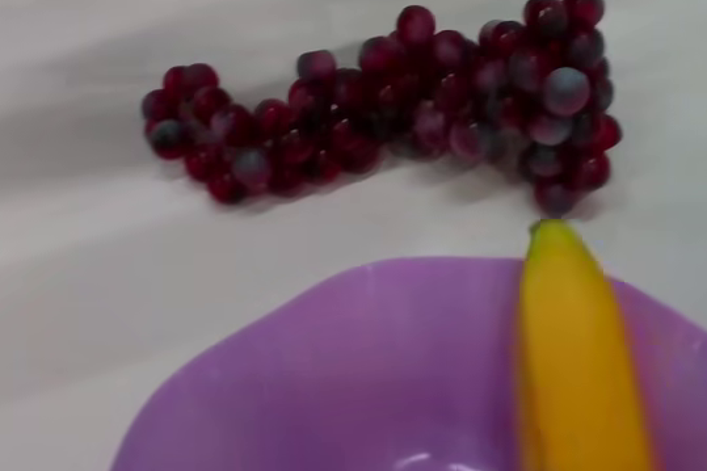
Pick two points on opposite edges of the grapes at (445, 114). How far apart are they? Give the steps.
Actual size ≈ 21.4 cm
Edges: (153, 151), (613, 94)
Size in pixels = √((613 - 153)² + (151 - 94)²) = 464 px
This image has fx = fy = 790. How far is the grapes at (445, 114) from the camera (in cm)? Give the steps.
Depth = focal length × actual size / size in pixels = 790 × 21.4 / 464 = 36.4 cm
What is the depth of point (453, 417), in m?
0.274
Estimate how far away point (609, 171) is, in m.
0.345
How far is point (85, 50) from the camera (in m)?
0.458
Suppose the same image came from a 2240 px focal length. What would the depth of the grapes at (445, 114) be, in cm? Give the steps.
Depth = focal length × actual size / size in pixels = 2240 × 21.4 / 464 = 103.3 cm
